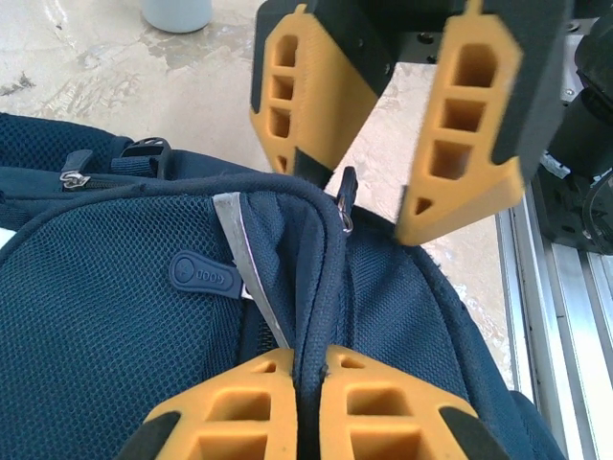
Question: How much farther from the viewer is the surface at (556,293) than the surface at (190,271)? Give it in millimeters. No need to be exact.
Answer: 161 millimetres.

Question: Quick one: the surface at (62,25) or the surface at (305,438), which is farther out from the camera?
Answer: The surface at (62,25).

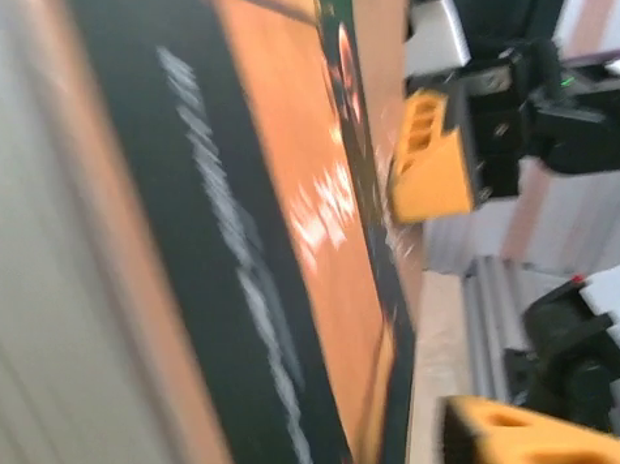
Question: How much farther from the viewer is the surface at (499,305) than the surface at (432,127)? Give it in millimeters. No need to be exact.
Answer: 478 millimetres.

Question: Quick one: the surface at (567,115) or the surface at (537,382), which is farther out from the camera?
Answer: The surface at (537,382).

